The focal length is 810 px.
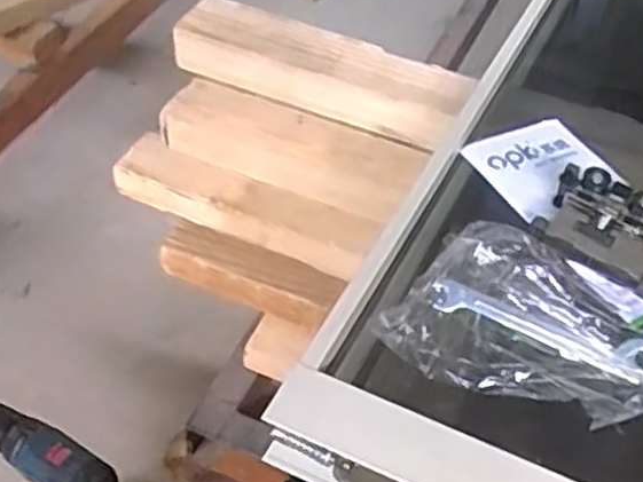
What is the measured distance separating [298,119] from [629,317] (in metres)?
0.35

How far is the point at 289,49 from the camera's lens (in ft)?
2.02

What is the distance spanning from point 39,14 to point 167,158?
62.4 cm

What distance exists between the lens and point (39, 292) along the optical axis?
117.1 centimetres

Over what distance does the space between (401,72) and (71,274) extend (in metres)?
0.73

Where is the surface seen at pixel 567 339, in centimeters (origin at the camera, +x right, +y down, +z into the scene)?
(12.1, 4.8, 39.1)

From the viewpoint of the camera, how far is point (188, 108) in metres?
0.68

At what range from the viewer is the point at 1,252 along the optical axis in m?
1.20

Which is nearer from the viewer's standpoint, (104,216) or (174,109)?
(174,109)

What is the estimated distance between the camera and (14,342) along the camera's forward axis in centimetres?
112.4

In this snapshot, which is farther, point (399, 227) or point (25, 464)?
point (25, 464)

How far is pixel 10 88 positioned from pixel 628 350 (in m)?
1.01

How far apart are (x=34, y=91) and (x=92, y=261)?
0.26 m

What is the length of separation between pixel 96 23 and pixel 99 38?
2.5cm

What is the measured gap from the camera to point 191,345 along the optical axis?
113.7 centimetres

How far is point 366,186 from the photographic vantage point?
67.2 cm

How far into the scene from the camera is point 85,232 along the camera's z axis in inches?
47.76

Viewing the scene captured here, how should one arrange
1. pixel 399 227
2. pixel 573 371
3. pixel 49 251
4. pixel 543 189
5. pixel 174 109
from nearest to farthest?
pixel 573 371 < pixel 399 227 < pixel 543 189 < pixel 174 109 < pixel 49 251

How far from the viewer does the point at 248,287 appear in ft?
2.49

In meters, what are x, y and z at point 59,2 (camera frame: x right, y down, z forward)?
(-0.395, -0.360, 1.264)

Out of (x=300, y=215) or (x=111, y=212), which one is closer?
(x=300, y=215)

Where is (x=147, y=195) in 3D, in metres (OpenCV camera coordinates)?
(-0.158, -0.041, 0.752)

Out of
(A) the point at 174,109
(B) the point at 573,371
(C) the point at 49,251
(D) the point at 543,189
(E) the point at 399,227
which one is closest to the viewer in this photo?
(B) the point at 573,371
